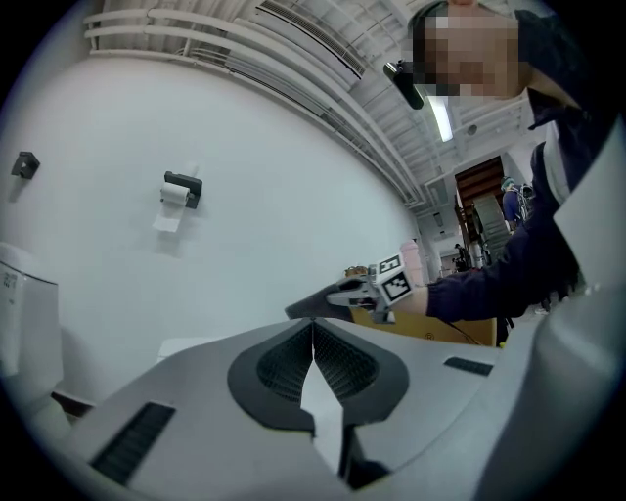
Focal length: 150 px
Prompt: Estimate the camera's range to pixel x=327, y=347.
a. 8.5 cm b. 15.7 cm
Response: a. 8.5 cm

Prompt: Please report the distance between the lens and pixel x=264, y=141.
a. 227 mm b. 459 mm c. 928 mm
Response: c. 928 mm

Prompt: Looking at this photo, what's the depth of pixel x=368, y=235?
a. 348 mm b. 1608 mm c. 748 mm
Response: b. 1608 mm

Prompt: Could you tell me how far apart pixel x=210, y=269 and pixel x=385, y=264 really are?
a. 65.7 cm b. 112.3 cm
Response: a. 65.7 cm

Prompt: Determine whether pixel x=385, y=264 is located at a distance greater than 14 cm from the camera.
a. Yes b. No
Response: a. Yes

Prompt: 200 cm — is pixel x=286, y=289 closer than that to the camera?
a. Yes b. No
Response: a. Yes

